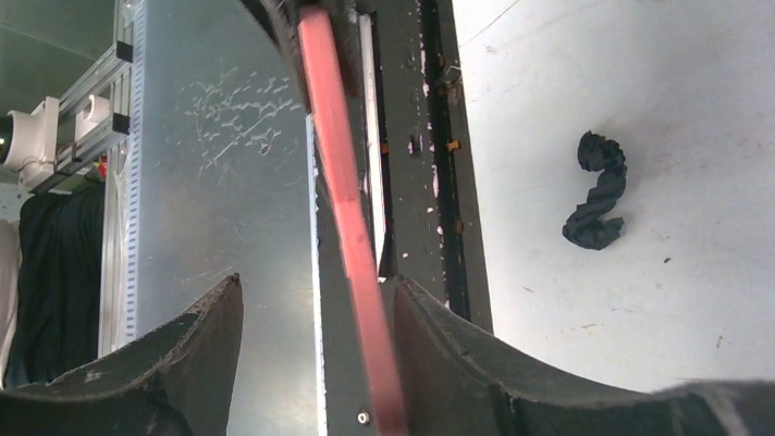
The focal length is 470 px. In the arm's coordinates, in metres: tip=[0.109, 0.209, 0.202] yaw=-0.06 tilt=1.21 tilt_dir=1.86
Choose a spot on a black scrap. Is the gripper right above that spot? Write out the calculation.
Black scrap: pixel (589, 232)
Going straight down, the gripper lands at: (530, 304)
Gap right in the picture ≈ 0.040 m
Gap up in the picture ≈ 0.038 m
Picture right, in the arm's axes = (cos(yaw), sin(yaw)) = (cos(-0.06), sin(-0.06)) = (0.998, -0.060)
Picture up, in the arm's axes = (-sin(yaw), cos(yaw)) = (0.060, 0.998)
Move = gap right × picture right + gap up × picture up = 0.040 × (0.998, -0.060) + 0.038 × (0.060, 0.998) = (0.042, 0.036) m
Goal = tip + move = (0.109, 0.209) + (0.042, 0.036) = (0.151, 0.245) m
Distance to move = √(0.042² + 0.036²) = 0.055 m
Lined up (within 0.02 m)? 0.055 ≥ 0.02, so no
